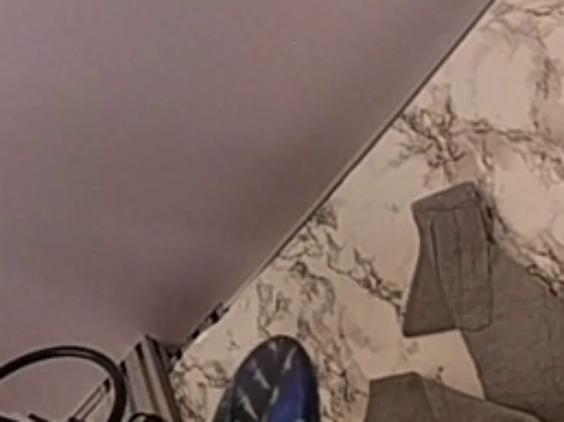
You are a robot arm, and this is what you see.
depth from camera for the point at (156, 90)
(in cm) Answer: 69.3 cm
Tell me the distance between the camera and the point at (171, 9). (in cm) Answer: 66.4 cm
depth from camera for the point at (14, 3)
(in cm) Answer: 61.3 cm
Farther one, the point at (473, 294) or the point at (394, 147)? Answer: The point at (394, 147)
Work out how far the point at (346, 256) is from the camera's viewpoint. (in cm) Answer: 65.5 cm
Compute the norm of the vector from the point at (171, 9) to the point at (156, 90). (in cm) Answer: 7.8 cm
